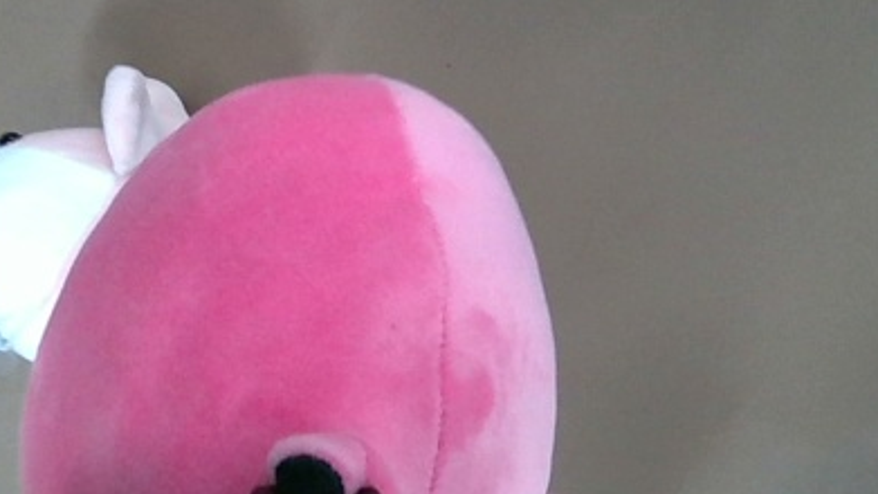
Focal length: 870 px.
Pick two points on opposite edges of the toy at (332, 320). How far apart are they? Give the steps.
True span ≈ 12.6 cm
Edges: (25, 417), (533, 257)
Span in pixels = sqrt((533 - 25)^2 + (417 - 257)^2) = 533 px
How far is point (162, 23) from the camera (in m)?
0.478
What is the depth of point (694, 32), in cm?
48.9
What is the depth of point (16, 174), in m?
0.355
